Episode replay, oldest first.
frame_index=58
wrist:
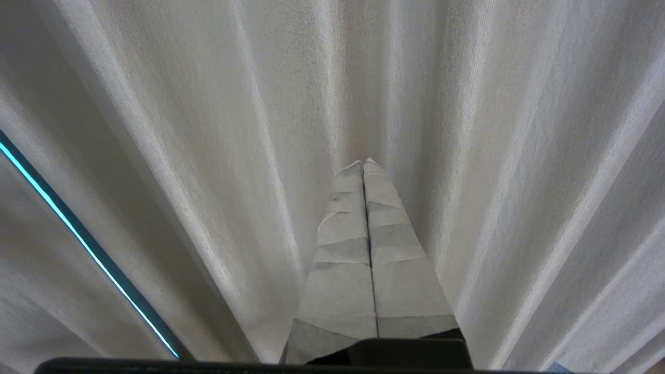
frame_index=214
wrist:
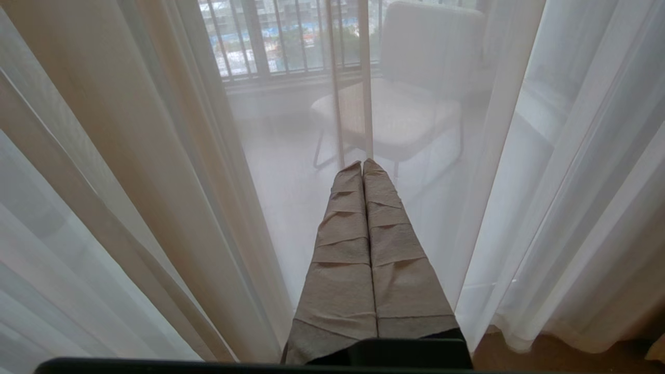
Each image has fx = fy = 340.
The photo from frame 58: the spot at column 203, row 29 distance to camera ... 37.4cm
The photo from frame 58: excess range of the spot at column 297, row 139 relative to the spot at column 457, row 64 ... 7.2cm
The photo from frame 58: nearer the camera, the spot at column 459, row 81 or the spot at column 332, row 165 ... the spot at column 459, row 81
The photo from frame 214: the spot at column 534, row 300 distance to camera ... 98.0cm
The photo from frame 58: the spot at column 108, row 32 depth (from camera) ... 35.7cm
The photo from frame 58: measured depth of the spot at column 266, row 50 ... 40.2cm
